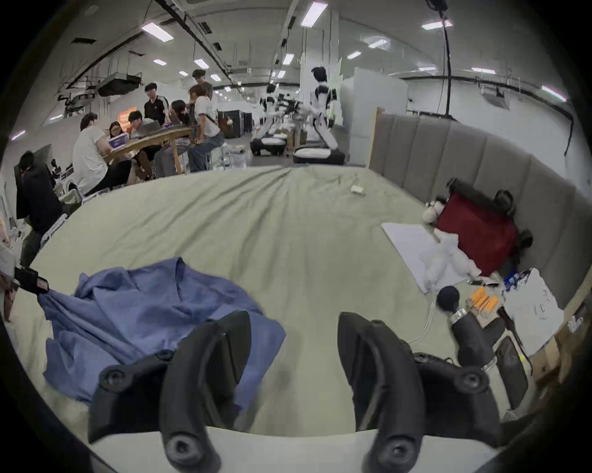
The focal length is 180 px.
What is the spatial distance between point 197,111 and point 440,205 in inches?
92.17

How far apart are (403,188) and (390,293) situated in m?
0.605

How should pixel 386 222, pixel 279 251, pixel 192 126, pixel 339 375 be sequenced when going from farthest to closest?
pixel 192 126 > pixel 386 222 > pixel 279 251 > pixel 339 375

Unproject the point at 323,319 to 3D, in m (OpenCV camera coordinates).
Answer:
(0.038, 0.115, 0.224)

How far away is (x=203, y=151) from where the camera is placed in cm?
167.8

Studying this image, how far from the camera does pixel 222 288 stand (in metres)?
0.237

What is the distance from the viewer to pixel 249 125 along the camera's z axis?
243.34 inches

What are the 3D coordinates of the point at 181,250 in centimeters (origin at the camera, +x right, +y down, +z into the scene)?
(-24.1, 3.0, 31.8)

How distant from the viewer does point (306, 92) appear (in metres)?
4.171

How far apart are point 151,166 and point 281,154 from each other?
94.91 inches

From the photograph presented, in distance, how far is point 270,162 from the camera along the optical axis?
290.6 centimetres

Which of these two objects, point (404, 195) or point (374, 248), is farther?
point (404, 195)

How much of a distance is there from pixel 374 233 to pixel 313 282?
0.215m

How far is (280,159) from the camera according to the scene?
121.99 inches

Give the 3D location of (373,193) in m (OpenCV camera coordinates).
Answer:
(0.289, -0.161, 0.602)

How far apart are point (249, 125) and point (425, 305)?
310.77 inches

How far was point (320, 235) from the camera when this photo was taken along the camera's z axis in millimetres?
383

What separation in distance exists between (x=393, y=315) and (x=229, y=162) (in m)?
3.294

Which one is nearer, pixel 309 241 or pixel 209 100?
pixel 309 241

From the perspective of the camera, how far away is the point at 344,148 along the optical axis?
2760 mm

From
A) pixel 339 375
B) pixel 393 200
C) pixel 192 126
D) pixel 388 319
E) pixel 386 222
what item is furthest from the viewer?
pixel 192 126

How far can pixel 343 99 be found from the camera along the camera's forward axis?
2.491 meters

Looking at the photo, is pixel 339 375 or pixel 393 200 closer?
pixel 339 375
